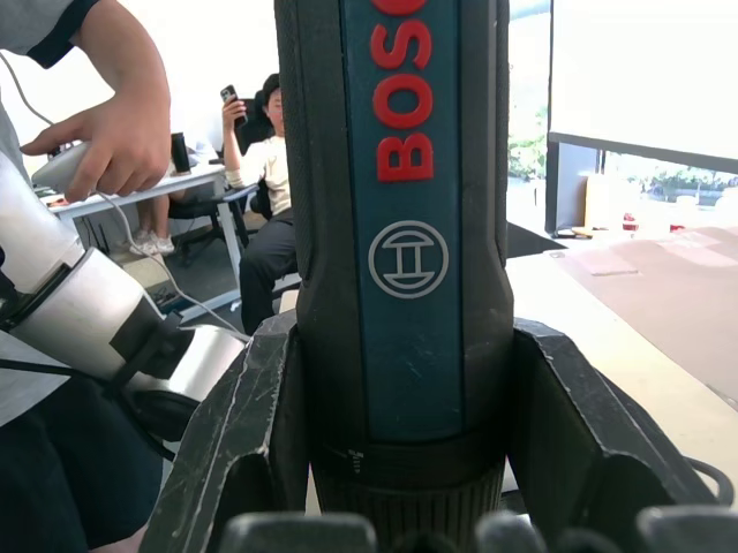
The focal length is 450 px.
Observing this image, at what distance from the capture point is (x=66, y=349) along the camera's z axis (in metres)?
0.27

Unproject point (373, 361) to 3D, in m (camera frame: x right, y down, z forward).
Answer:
(0.000, 0.014, 0.071)

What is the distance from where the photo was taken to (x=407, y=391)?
0.237 ft

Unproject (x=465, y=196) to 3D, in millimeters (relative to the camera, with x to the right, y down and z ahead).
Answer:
(13, -11, 65)

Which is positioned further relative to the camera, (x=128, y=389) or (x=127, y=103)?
(x=127, y=103)

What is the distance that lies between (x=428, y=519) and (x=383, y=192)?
57 millimetres

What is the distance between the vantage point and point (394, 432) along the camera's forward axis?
0.07 m

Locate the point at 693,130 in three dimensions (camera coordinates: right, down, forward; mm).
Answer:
(673, -295, 945)

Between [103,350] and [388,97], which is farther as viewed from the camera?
[103,350]

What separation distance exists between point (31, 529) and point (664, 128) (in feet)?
4.30

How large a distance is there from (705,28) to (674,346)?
825 mm

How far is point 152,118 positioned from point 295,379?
0.46 metres

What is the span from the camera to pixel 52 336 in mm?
264

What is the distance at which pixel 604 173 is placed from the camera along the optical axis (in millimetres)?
1442

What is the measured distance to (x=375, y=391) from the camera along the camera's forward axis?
0.07 m

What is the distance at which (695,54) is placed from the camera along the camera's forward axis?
928 millimetres

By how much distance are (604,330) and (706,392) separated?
4.47 inches

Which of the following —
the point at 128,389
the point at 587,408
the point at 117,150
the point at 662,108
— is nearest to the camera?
the point at 587,408

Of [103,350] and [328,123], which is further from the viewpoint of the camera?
[103,350]

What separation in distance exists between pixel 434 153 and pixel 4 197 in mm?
270

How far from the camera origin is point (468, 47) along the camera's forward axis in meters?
0.06

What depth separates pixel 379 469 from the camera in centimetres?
7.6

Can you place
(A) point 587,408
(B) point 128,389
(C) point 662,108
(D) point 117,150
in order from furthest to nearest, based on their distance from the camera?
(C) point 662,108 > (D) point 117,150 > (B) point 128,389 > (A) point 587,408
